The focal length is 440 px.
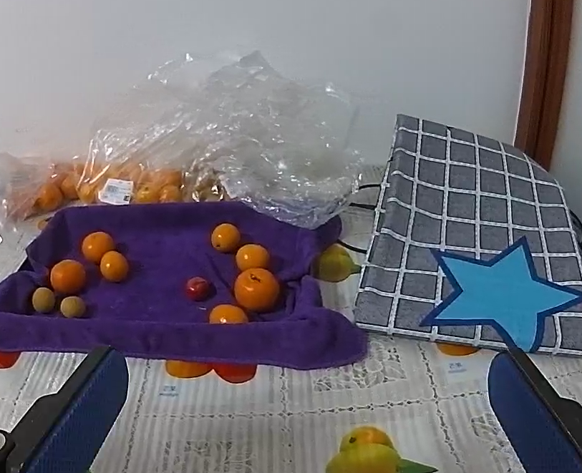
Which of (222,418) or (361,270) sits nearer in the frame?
(222,418)

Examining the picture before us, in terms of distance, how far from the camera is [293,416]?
327 mm

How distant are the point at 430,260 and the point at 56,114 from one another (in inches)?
24.21

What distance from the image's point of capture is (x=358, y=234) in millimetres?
525

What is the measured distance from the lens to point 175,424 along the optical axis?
0.321 metres

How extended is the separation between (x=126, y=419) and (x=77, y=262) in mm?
201

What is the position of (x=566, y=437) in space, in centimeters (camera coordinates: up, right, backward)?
(-4.0, 5.3, -6.7)

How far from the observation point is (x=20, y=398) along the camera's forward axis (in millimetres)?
330

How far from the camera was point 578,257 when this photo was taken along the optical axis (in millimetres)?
405

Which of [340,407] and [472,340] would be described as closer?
[340,407]

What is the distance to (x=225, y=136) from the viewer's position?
22.63 inches

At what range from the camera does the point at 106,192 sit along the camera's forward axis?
0.594m

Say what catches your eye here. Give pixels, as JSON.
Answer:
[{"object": "towel", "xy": [156, 318]}]

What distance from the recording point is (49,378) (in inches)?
13.91

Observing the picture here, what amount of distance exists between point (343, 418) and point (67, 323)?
258 millimetres

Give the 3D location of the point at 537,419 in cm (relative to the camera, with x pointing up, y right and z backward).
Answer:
(-4.0, 5.3, -7.9)

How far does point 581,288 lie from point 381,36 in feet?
1.463

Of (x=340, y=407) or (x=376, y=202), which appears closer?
(x=340, y=407)
